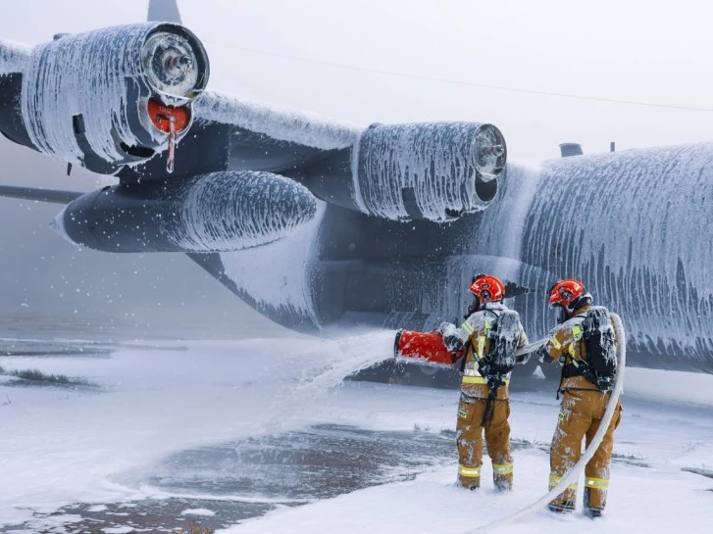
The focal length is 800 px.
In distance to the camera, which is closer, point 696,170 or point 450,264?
point 696,170

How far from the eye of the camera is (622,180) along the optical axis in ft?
35.2

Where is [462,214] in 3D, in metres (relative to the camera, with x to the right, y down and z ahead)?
(1.38, -0.69, 10.39)

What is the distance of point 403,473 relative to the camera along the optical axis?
6686 mm

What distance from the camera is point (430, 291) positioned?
475 inches

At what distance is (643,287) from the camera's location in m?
10.0

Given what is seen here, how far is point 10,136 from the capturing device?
9048 millimetres

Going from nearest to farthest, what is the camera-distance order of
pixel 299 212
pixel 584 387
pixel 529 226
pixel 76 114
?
pixel 584 387 < pixel 76 114 < pixel 299 212 < pixel 529 226

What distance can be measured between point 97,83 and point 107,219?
394 centimetres

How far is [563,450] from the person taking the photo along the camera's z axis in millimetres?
5549

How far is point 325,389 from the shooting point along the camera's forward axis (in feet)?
40.6

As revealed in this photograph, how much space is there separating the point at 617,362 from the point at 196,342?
2083cm

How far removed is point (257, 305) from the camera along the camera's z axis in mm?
14766

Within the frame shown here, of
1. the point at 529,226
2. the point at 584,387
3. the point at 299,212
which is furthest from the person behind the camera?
the point at 529,226

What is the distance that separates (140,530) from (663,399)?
10898mm

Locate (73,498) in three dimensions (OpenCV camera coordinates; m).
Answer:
(-1.93, 1.58, 5.45)

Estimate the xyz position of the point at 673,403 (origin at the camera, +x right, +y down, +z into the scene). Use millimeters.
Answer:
(5090, 2190, 12783)

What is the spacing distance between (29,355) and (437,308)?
9.92 meters

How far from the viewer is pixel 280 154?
11.7 m

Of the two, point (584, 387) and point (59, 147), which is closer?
point (584, 387)

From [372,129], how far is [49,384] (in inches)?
233

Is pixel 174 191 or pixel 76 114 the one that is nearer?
pixel 76 114

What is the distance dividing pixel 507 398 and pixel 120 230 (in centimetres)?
682
